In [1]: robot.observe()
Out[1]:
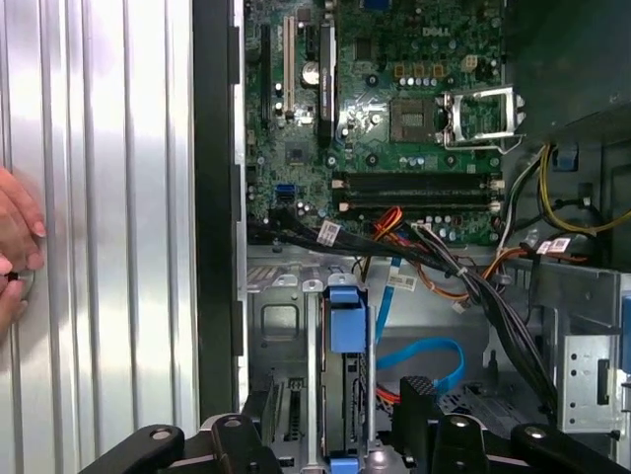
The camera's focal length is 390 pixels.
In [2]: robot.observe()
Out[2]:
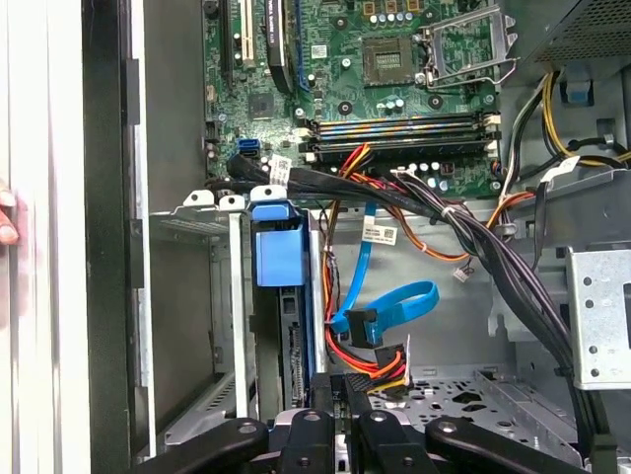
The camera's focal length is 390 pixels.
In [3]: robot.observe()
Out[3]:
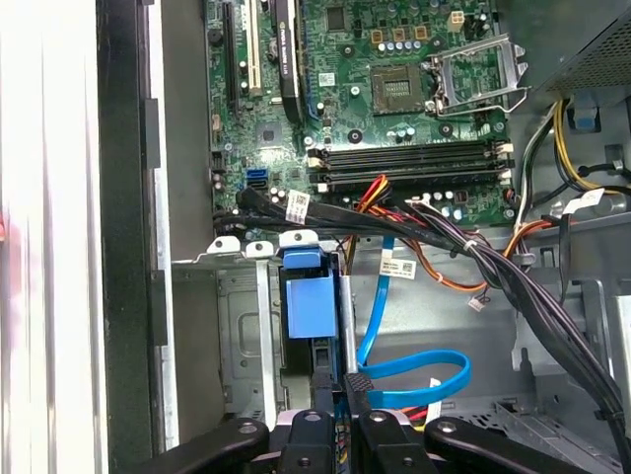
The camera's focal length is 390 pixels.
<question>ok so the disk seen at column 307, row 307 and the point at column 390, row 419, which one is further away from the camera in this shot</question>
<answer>The disk seen at column 307, row 307</answer>
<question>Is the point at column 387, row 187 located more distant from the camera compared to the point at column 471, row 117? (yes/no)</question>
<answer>No</answer>
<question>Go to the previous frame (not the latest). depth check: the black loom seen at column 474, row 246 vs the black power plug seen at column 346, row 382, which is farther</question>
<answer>The black loom</answer>
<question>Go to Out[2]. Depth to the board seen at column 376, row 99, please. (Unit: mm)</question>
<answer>327 mm</answer>
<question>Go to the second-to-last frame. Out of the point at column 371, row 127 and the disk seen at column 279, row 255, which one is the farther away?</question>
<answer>The point at column 371, row 127</answer>
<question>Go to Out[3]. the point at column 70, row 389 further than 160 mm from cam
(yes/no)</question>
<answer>Yes</answer>
